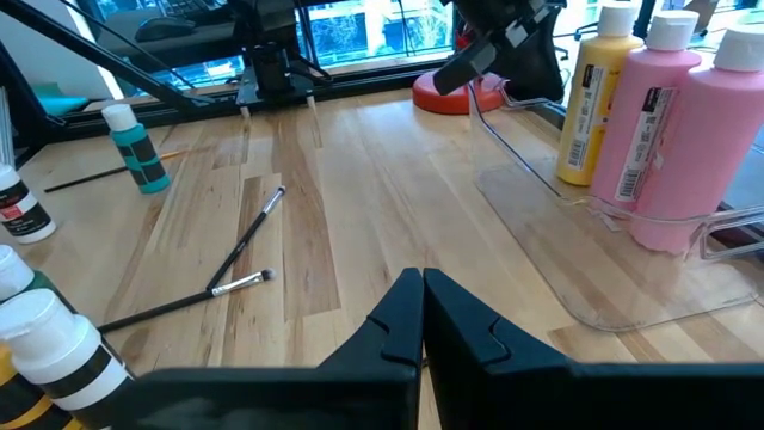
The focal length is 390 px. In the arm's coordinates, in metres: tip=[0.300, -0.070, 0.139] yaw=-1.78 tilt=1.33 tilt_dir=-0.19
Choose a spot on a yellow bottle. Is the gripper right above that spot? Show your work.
Yellow bottle: pixel (598, 98)
Spot straight below the gripper: below the picture
Offset right in the picture ≈ 0.172 m
Offset up in the picture ≈ 0.260 m
Picture right, in the arm's axes = (cos(yaw), sin(yaw)) = (cos(-1.78), sin(-1.78)) = (-0.208, -0.978)
Picture up, in the arm's axes = (-sin(yaw), cos(yaw)) = (0.978, -0.208)
Move = offset right * picture right + offset up * picture up = 0.172 * (-0.208, -0.978) + 0.260 * (0.978, -0.208) = (0.219, -0.222) m
New position = tip + move = (0.300, -0.070) + (0.219, -0.222) = (0.519, -0.292) m
Length of the move = sqrt(0.219^2 + (-0.222)^2) = 0.312 m
Lined up (within 0.02 m)? 0.312 >= 0.02, so no
